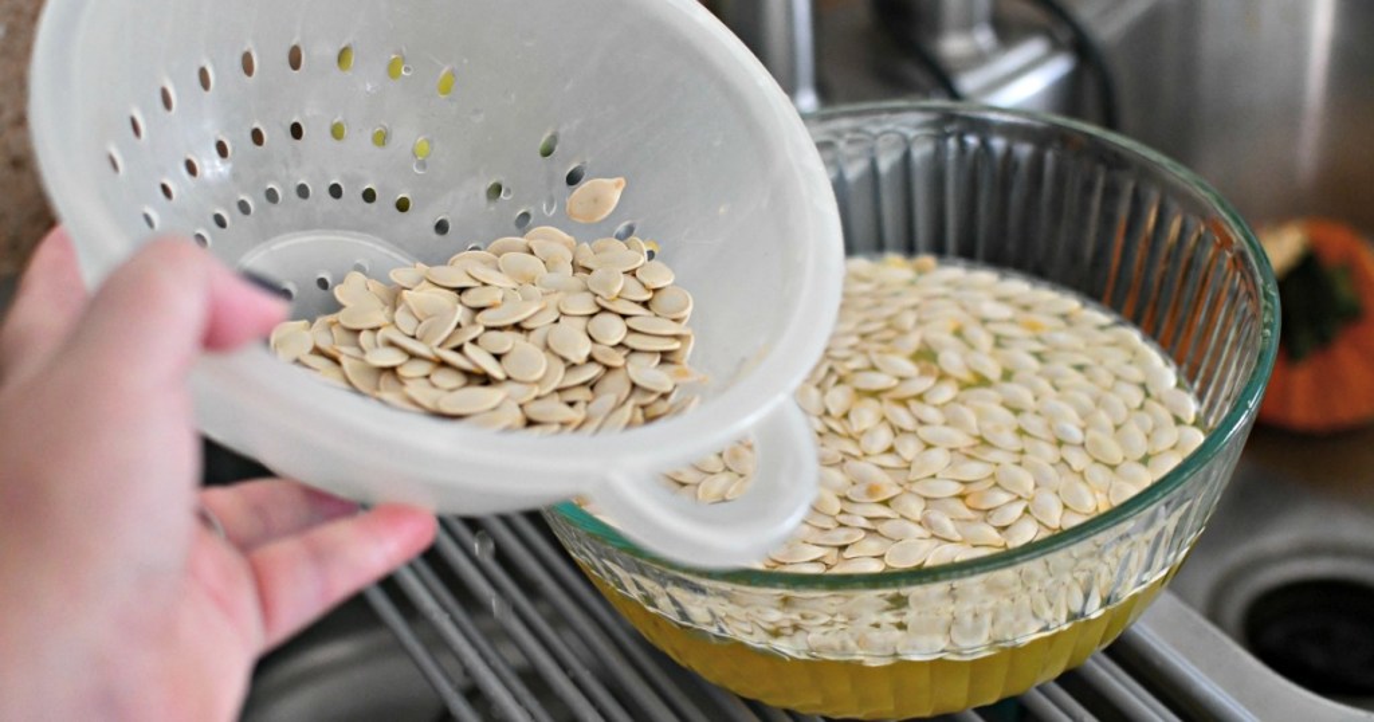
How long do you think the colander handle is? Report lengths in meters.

0.049 m

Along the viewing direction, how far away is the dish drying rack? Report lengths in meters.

0.667 m

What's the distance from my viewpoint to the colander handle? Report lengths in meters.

0.523 m

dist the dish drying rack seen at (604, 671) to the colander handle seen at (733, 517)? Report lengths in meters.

0.161 m

